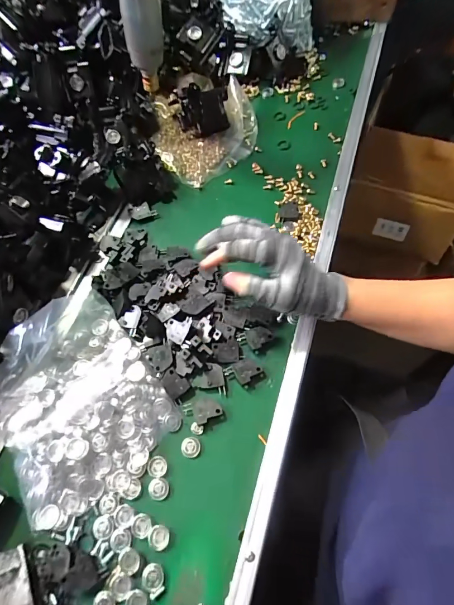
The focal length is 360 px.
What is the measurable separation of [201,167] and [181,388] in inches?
12.52

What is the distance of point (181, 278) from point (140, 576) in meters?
0.288

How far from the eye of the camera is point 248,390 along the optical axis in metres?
0.381

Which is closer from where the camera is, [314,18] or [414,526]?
[414,526]

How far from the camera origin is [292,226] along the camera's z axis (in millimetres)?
466

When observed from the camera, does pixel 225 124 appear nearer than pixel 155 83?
No

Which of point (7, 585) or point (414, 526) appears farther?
point (7, 585)

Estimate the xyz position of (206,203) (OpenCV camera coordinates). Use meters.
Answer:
(-0.028, -0.135, 0.498)

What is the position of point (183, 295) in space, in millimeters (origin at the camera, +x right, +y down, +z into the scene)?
(-51, -8, 419)

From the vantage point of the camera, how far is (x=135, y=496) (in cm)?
33.7

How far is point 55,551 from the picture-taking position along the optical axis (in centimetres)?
31.8

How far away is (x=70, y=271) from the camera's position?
449 mm

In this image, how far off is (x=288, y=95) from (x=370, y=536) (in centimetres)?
59.1

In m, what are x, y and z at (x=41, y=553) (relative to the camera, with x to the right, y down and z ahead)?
(-0.163, 0.221, 0.318)

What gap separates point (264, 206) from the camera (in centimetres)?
48.9

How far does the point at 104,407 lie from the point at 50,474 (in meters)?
0.073

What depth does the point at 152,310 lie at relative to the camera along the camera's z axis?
0.406 metres

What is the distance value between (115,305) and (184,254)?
4.05 inches

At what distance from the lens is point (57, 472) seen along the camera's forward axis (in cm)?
33.4

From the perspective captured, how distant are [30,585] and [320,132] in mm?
628

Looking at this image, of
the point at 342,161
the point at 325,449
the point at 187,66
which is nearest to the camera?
the point at 325,449

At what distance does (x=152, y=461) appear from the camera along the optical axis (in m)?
0.351

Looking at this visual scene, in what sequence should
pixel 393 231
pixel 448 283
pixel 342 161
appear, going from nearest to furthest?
pixel 448 283 < pixel 342 161 < pixel 393 231
